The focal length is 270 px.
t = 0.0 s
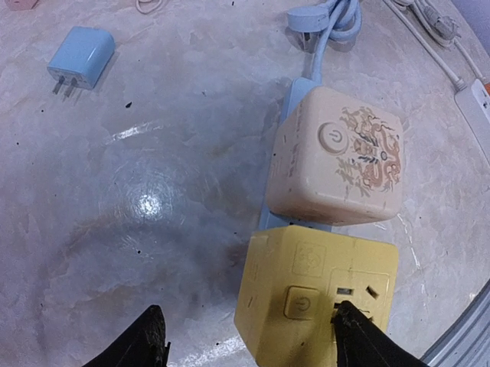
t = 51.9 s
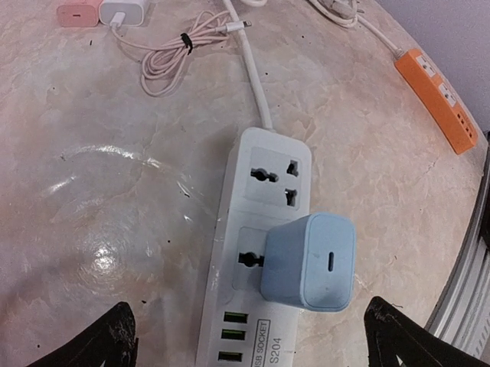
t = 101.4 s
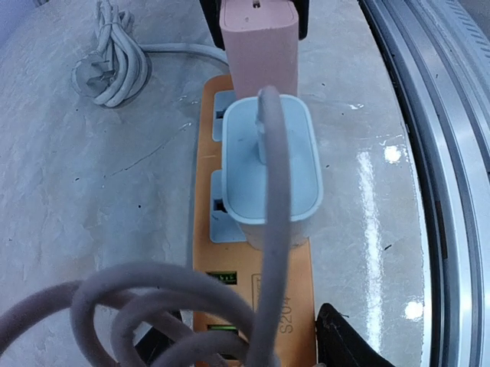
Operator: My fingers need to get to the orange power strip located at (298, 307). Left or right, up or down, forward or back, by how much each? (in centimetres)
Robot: 1.9cm right, 0.2cm up and 0.3cm forward in the hand's frame.
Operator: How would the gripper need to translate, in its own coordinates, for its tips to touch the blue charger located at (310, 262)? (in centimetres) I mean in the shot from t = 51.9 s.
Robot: Move 2.4cm right, 1.4cm up and 1.6cm forward.
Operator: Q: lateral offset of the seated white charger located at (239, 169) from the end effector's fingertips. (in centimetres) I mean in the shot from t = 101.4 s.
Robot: It's 0.3cm left.
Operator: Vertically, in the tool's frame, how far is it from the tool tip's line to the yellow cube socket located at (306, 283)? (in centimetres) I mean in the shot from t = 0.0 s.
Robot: Go 1.1cm up.
